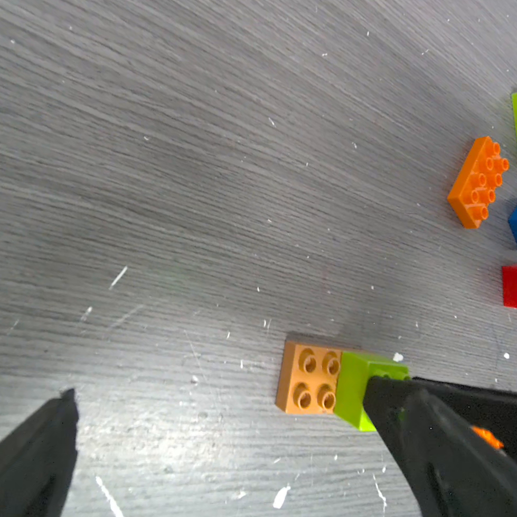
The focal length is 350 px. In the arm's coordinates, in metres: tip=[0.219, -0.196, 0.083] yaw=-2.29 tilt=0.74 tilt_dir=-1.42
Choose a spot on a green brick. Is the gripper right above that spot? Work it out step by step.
Green brick: at (358, 385)
Going straight down, the gripper lands at: (152, 352)
Offset right in the picture ≈ 0.096 m
Offset up in the picture ≈ -0.021 m
Picture right, in the arm's axes = (cos(yaw), sin(yaw)) = (cos(-2.29), sin(-2.29)) = (-0.659, -0.752)
Picture up, in the arm's axes = (-sin(yaw), cos(yaw)) = (0.752, -0.659)
Move = offset right × picture right + offset up × picture up = 0.096 × (-0.659, -0.752) + (-0.021) × (0.752, -0.659) = (-0.079, -0.058) m
Goal = tip + move = (0.219, -0.196) + (-0.079, -0.058) = (0.140, -0.254) m
Length of the move = √((-0.079)² + (-0.058)²) = 0.098 m
Lined up (within 0.02 m)? 0.098 ≥ 0.02, so no
